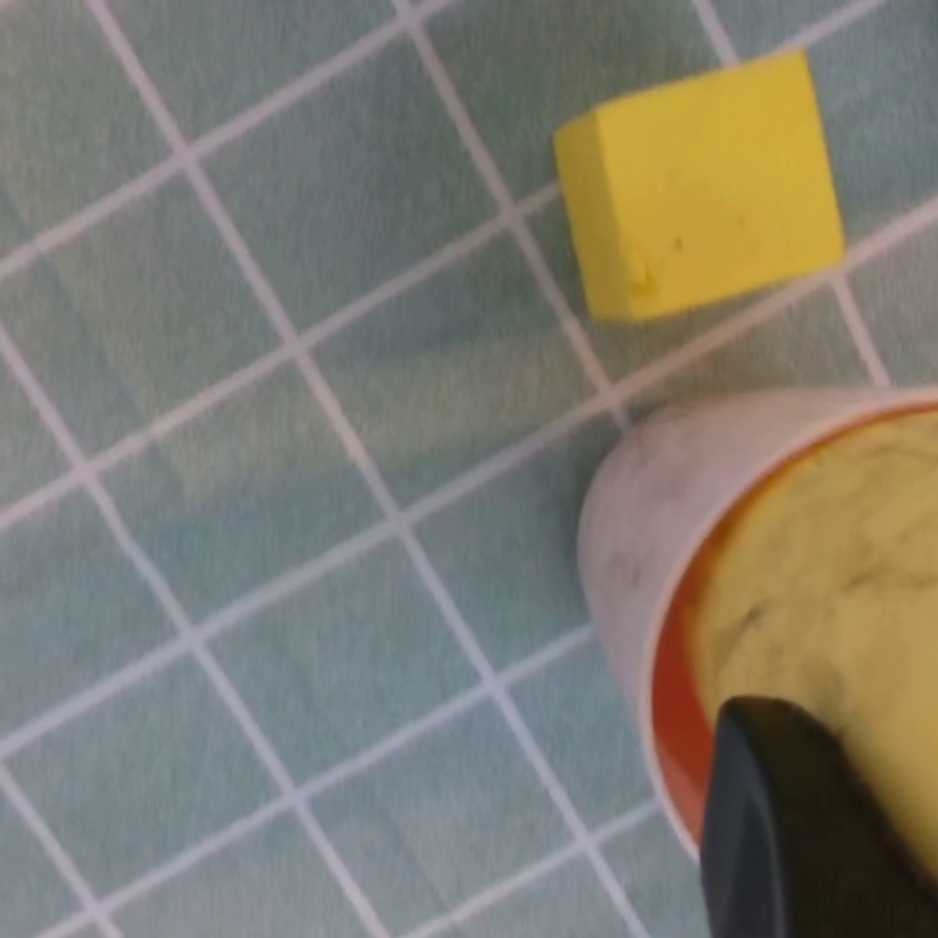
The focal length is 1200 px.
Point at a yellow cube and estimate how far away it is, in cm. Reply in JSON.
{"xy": [697, 179], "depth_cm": 19.4}
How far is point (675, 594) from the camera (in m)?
0.156
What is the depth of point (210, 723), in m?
0.244
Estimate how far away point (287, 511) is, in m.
0.237
